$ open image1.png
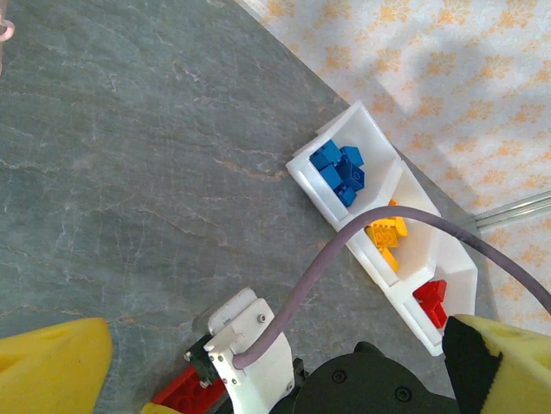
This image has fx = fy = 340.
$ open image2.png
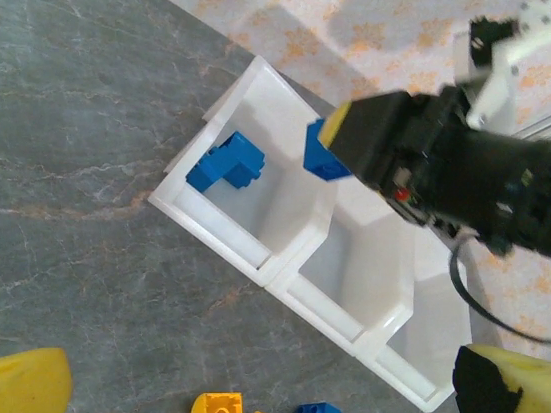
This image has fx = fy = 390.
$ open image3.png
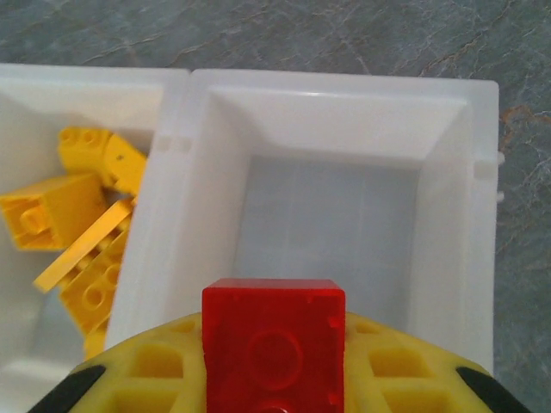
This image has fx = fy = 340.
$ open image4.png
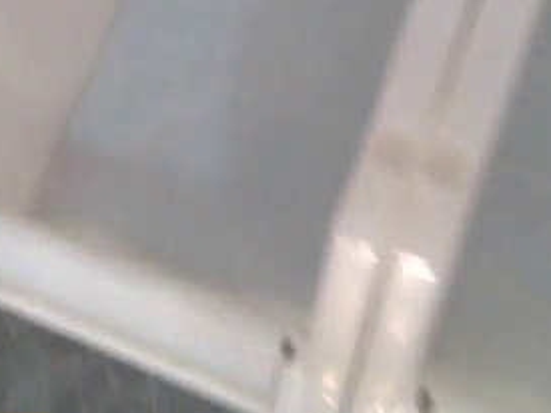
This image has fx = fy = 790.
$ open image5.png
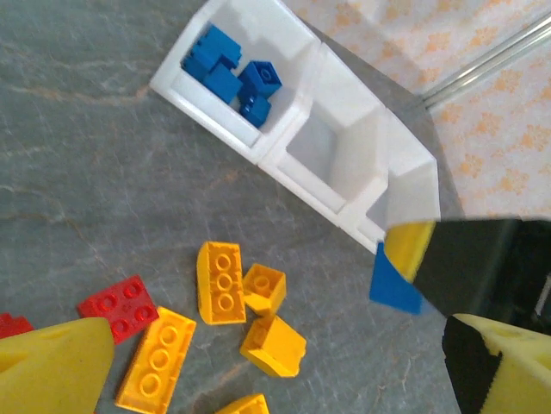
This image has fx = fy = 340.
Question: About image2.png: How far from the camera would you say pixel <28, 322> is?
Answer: 22.5 centimetres

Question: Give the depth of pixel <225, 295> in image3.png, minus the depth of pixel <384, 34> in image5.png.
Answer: -59.5 centimetres

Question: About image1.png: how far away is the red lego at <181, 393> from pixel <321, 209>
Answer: 27.5 centimetres

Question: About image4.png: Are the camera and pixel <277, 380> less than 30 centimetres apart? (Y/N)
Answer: Y

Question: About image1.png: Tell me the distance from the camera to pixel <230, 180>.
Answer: 40.7 centimetres

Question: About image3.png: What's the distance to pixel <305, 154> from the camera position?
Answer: 19.3 centimetres

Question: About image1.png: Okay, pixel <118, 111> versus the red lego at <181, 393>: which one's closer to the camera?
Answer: The red lego at <181, 393>

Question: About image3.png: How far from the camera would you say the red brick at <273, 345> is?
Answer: 6.6 centimetres

